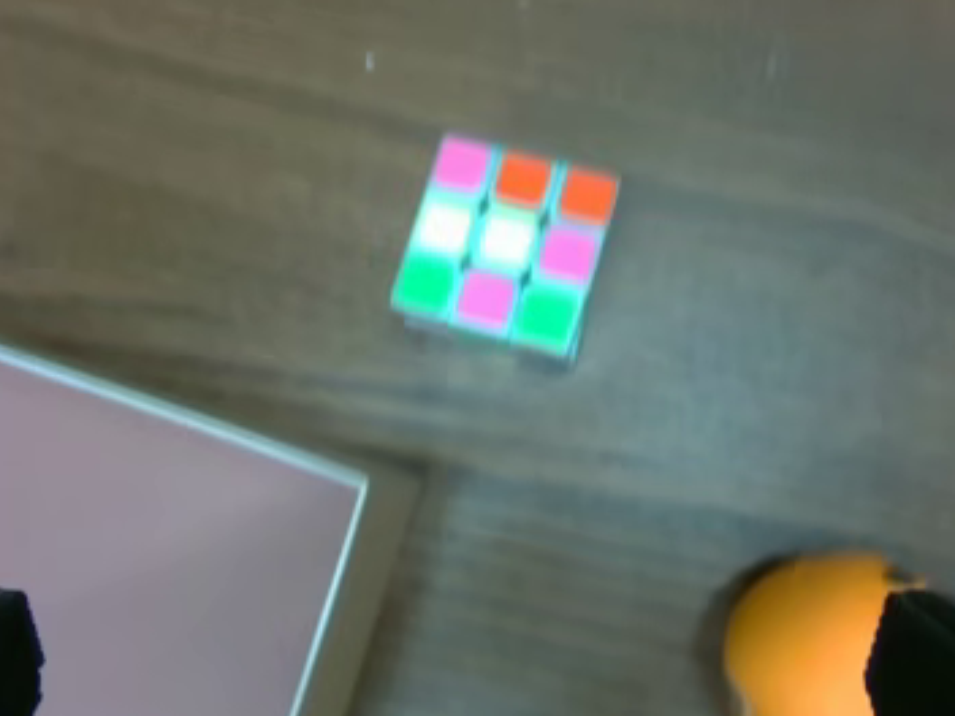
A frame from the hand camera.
How far do I shift left or right to line up with the colour-tiled puzzle cube near (505, 245), in millimeters? Digits only. Use signs: + is right.
Answer:
18
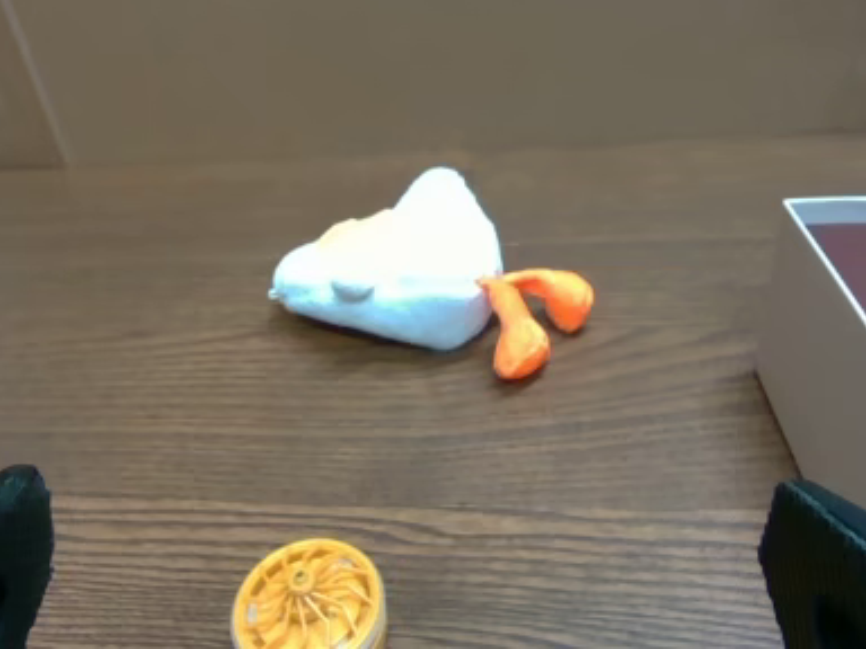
How far do I shift left or right to line up with the yellow disc near (312, 591), in millimeters? Digits only. Positive means right.
Answer:
-34
